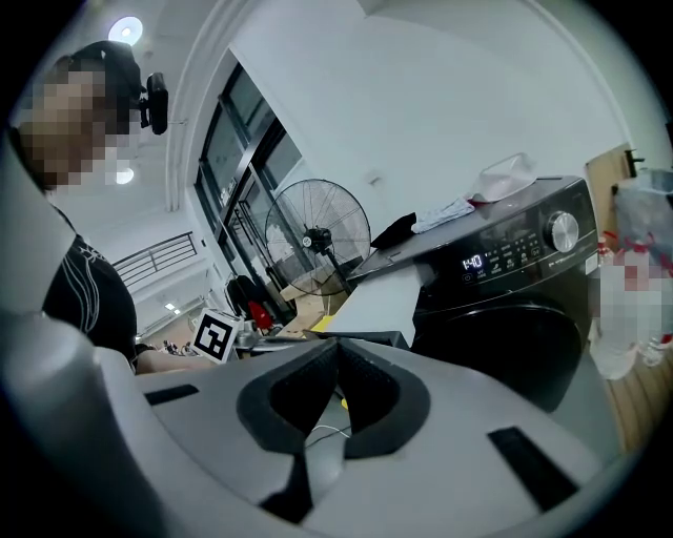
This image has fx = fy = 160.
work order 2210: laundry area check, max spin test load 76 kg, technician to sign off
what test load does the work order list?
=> the work order lists a test load of 76 kg.
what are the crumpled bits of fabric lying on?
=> on top of the washing machine
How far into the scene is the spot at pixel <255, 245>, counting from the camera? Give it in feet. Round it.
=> 9
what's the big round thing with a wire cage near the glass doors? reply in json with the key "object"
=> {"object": "fan"}
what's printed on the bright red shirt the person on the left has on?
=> the shirt is actually black, not red, and it has pale curved lines on it.
